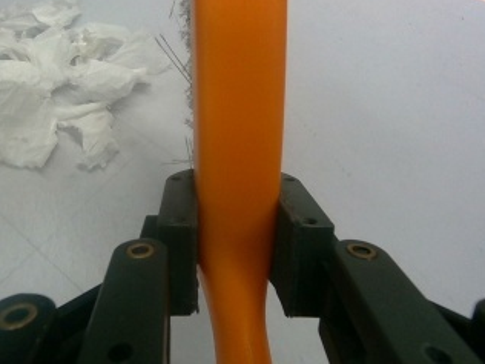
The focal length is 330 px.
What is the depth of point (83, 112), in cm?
22.7
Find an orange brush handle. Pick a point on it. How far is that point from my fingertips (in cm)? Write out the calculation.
Where the fingertips would meet: pixel (226, 198), depth ≈ 11.2 cm
Orange brush handle: pixel (240, 22), depth ≈ 7.6 cm
Ahead = object depth − fingertip depth = 7.6 − 11.2 = -3.6 cm
Right of the fingertips ≈ 0.0 cm
Down from the fingertips ≈ -4.3 cm
Straight-line distance = √(ahead² + right² + down²) = √((-3.6)² + 0.0² + (-4.3)²) = 5.6 cm
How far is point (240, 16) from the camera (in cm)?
7.6
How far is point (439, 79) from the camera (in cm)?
24.6
